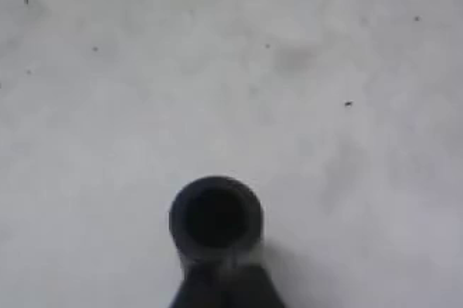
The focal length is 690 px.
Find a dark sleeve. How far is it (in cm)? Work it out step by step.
Pixel: (216, 217)
Edge pixels: (171, 234), (260, 204)
Size in the image = sqrt((260 - 171)**2 + (234 - 204)**2) = 94 px
Physical size ~ 1.8 cm
Distance = focal length * physical size / size in the image = 690 * 1.8 / 94 = 13.2 cm
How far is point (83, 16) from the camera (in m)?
0.19
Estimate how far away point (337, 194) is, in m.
0.16
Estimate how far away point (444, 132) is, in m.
0.17
